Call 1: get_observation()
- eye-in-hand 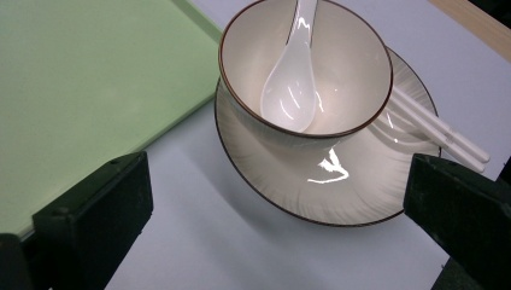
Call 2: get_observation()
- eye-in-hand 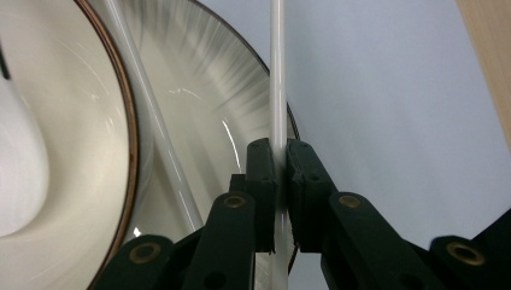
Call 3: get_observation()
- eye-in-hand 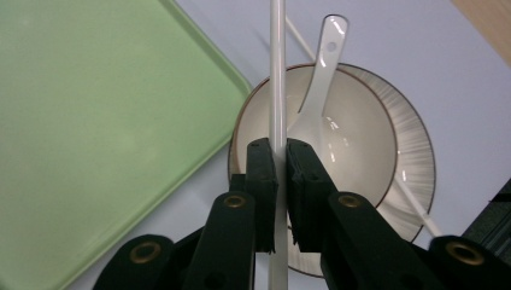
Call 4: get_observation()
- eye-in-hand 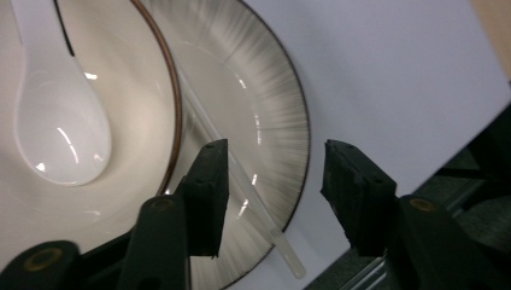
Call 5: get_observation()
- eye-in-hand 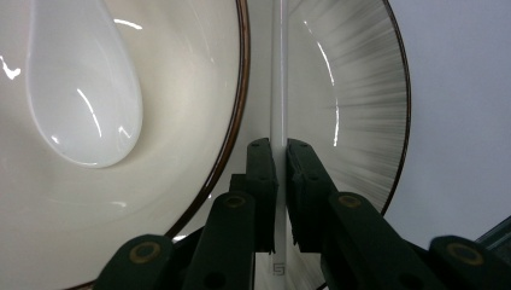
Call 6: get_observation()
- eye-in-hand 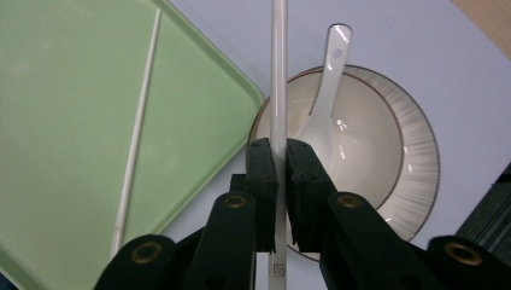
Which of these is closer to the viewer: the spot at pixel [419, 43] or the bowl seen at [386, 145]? the bowl seen at [386, 145]
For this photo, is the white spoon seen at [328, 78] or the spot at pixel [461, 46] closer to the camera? the white spoon seen at [328, 78]
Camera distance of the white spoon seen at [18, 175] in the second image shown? roughly 97 millimetres
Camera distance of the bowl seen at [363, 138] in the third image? roughly 208 millimetres
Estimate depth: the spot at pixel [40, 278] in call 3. roughly 212 millimetres
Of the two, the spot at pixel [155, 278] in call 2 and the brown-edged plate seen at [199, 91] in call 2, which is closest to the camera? the spot at pixel [155, 278] in call 2
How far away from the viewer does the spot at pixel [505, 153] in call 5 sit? roughly 136 millimetres
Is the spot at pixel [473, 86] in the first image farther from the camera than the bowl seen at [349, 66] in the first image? yes
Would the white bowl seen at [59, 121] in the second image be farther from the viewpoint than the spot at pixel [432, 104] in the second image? no
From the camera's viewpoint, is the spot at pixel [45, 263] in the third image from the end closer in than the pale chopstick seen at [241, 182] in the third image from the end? yes
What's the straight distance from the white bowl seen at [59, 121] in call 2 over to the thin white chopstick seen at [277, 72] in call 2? roughly 92 millimetres
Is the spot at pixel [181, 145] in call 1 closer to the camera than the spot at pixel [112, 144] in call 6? yes
